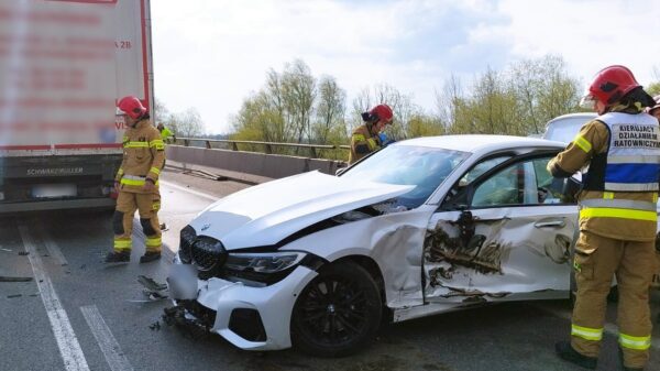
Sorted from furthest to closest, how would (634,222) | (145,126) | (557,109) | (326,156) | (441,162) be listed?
(557,109) > (326,156) > (145,126) > (441,162) > (634,222)

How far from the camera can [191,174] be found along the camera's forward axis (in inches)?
684

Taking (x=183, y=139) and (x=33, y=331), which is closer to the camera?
(x=33, y=331)

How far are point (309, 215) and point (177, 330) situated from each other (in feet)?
4.61

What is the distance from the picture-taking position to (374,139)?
293 inches

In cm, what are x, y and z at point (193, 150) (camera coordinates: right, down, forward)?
(-478, -123, 2028)

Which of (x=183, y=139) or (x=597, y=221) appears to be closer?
(x=597, y=221)

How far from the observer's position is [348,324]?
12.5ft

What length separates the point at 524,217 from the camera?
432 centimetres

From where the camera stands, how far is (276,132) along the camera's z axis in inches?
1681

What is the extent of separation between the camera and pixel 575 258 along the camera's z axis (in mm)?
3855

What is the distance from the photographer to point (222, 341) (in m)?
4.02

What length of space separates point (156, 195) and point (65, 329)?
8.37 ft

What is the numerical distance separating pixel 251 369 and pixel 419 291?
124 centimetres

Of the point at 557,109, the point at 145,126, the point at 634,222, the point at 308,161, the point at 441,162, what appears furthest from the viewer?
the point at 557,109

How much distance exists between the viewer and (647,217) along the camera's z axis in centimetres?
366

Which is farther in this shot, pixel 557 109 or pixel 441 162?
pixel 557 109

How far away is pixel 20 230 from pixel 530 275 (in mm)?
6917

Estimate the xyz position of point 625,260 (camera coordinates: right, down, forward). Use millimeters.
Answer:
(1898, 481, 3732)

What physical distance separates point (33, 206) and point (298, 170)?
685 centimetres

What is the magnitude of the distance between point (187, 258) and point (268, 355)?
92cm

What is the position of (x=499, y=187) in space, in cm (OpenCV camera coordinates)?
(130, 2, 445)

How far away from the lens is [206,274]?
12.5 ft
